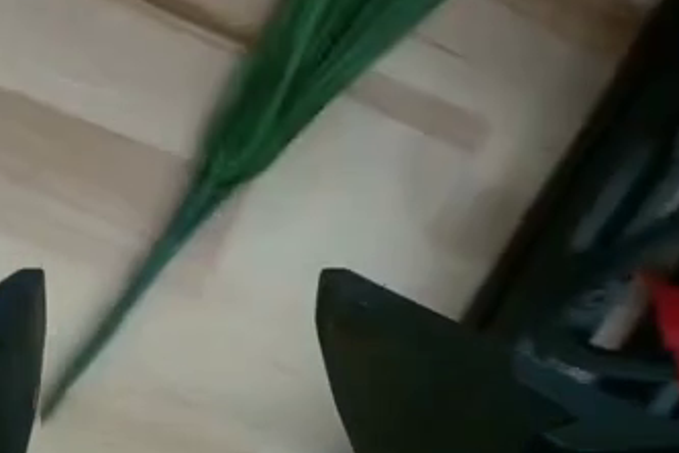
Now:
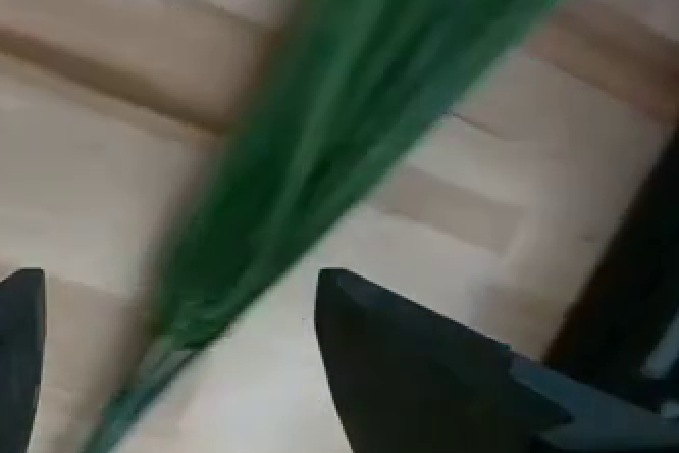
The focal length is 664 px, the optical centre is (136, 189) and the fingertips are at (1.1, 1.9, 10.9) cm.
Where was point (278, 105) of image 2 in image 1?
[286, 24]
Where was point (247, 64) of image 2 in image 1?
out of view
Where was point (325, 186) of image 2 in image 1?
[317, 80]
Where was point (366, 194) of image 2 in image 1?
[349, 87]
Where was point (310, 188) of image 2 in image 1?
[306, 79]
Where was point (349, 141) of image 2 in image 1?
[334, 49]
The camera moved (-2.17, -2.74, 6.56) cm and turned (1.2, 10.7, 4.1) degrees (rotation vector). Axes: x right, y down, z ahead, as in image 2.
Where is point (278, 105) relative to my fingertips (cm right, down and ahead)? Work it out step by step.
In image 1: (286, 24)
Lens distortion: small
Without the rotation = (286, 24) rotated by (-1.2, -10.7, -4.1) degrees = (148, 37)
Disparity in x = 148 - 278 = -130 px
Pixels from centre = 148 - 136 = 12 px
Depth = (focal length · move right - pixels from centre · move ahead) / disparity = (664 · (-2.17) - 12 · 6.56) / (-130) = (-1440.88 - 78.72) / (-130) = -1519.6 / (-130) = 11.7 cm
Right of the camera = (x - centre x) · depth / focal length = (278 - 136) · 11.7 / 664 = 2.5 cm
Down from the camera = (y - centre y) · depth / focal length = (105 - 189) · 11.7 / 664 = -1.5 cm
From the fingertips = (right, down, depth) - fingertips = (2.5, -1.5, 11.7) - (1.1, 1.9, 10.9) = (1.4, -3.4, 0.8) cm
Would the fingertips close on that exact spot? no
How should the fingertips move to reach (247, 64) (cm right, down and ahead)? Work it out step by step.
In image 1: out of view, so can't triangulate
Depth by eye ≈ 12.4 cm
Right of the camera = (x - centre x) · depth / focal length = (247 - 136) · 12.4 / 664 = 2.1 cm
Down from the camera = (y - centre y) · depth / focal length = (64 - 189) · 12.4 / 664 = -2.3 cm
From the fingertips = (right, down, depth) - fingertips = (2.1, -2.3, 12.4) - (1.1, 1.9, 10.9) = (1.0, -4.2, 1.5) cm
Would the fingertips close on that exact spot? no
